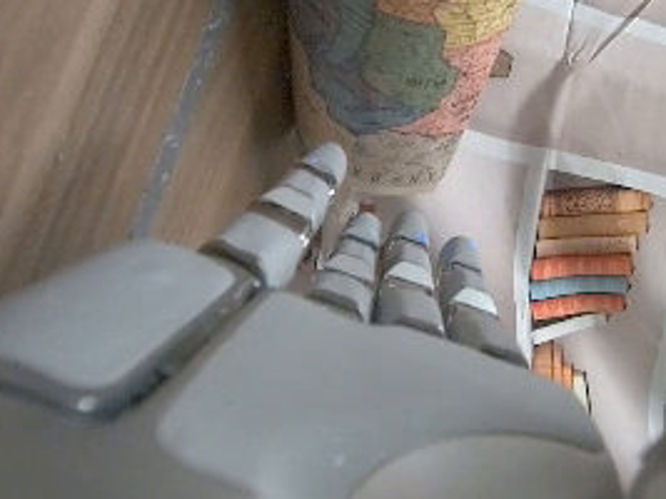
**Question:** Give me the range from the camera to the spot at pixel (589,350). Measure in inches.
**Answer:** Around 20.3 inches.

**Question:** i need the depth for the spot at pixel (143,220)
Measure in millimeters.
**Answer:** Around 277 millimeters.

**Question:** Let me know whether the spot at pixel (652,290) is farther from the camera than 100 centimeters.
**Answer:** Nope.

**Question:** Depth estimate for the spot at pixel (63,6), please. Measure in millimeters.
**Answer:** Around 179 millimeters.

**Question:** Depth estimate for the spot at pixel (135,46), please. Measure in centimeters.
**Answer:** Around 21.9 centimeters.

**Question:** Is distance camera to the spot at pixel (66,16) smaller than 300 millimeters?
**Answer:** Yep.

